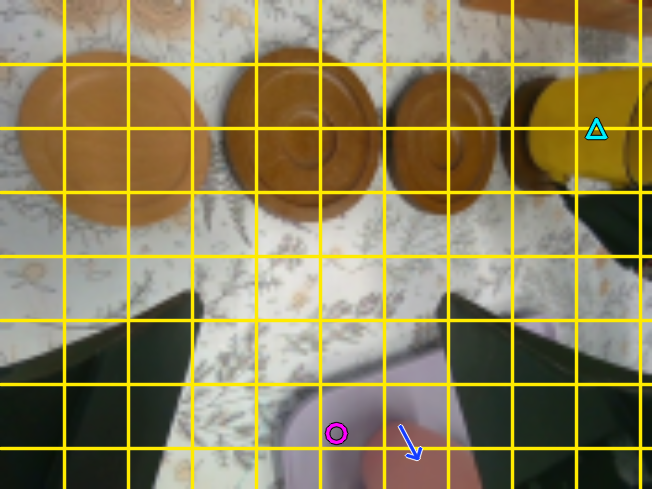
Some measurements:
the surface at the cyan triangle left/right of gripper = Right
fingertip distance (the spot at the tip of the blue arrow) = 0.186 m
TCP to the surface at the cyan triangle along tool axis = 0.176 m
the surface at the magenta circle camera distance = 0.296 m
